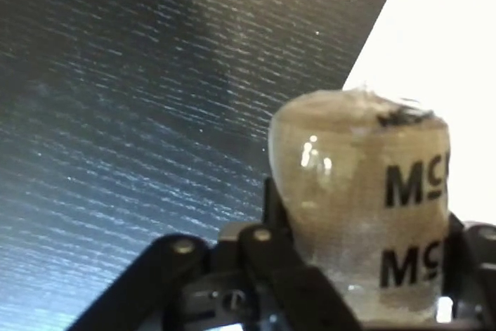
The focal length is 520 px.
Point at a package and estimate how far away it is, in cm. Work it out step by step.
Position in the image: (349, 209)
Endpoints: (282, 208), (447, 206)
Apparent span = √((447 − 282)² + (208 − 206)²) = 165 px
Actual span ≈ 4.4 cm
Depth = focal length × actual span ÷ apparent span = 520 × 4.4 ÷ 165 = 13.9 cm
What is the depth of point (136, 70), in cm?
25.4
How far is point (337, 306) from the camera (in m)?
0.092
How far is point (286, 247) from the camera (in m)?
0.121
